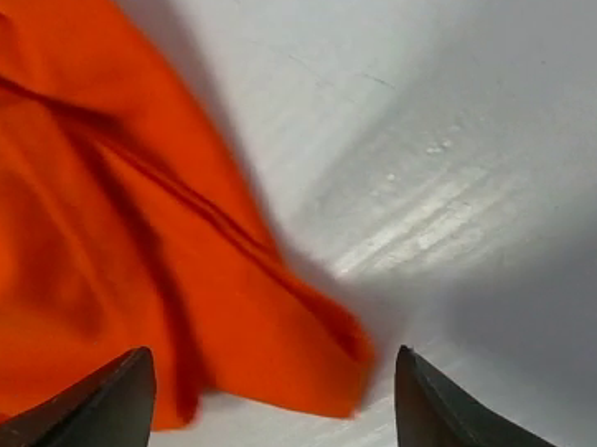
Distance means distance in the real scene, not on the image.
1. The point at (x=88, y=441) and the point at (x=546, y=277): distance?
Estimated: 0.10m.
2. Depth to the point at (x=546, y=277), please.
About 0.15m.
3. Distance from camera to the point at (x=51, y=353) minus distance to the point at (x=449, y=81): what is it?
Roughly 0.04m farther from the camera.
4. If you measured straight from the point at (x=436, y=345) to the point at (x=350, y=343) with a ruler, what would you get?
The distance is about 0.02m.
5. What's the z-distance of the point at (x=350, y=343) from the camera?
Depth: 0.17m.
